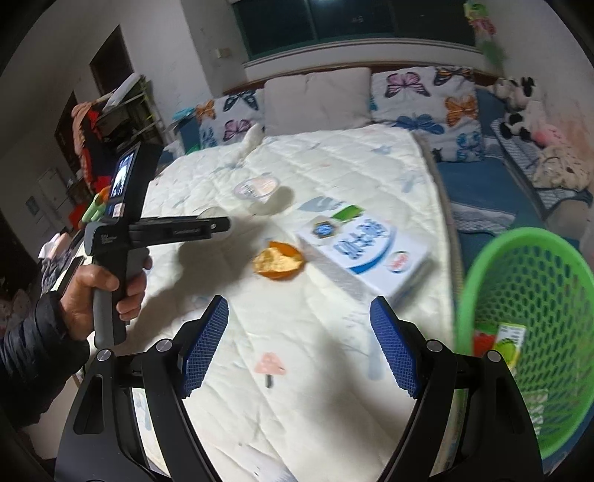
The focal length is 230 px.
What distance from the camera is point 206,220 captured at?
0.712 ft

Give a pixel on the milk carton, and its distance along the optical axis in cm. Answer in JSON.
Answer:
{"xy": [366, 247], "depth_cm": 18.1}

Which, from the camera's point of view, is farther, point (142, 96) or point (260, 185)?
point (142, 96)

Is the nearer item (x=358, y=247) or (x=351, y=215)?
(x=358, y=247)

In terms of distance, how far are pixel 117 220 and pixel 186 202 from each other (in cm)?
28.4

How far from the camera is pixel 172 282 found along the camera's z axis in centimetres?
26.9

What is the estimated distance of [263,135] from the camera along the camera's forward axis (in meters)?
0.579

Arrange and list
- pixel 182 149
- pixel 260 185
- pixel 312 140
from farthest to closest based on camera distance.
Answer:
1. pixel 182 149
2. pixel 312 140
3. pixel 260 185

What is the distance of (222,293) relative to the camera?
0.238m

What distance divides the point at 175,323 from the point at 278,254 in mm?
145

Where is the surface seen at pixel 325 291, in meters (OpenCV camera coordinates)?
(0.025, 0.050, 0.211)

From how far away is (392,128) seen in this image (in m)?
0.462

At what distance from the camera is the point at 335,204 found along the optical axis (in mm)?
301

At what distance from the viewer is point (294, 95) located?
100.9 cm

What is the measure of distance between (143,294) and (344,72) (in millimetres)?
1157

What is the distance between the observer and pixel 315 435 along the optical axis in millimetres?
121

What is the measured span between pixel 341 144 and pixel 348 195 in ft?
0.636

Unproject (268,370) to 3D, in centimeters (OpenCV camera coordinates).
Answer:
(-2.5, 10.9, 16.7)
